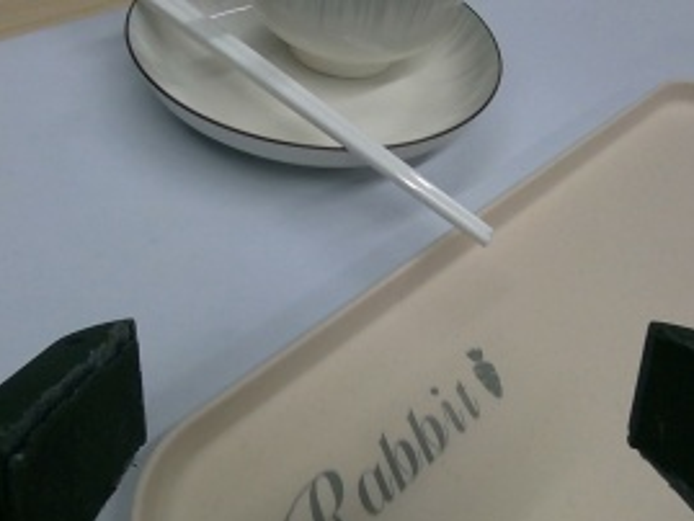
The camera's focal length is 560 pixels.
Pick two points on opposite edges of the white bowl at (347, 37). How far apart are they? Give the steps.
True span ≈ 7.9 cm
Opposite edges: (279, 38), (442, 38)
Span in pixels = 442 - 279 = 163 px
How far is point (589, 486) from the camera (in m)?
0.185
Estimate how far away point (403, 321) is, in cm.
21.5
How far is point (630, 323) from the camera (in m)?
0.227
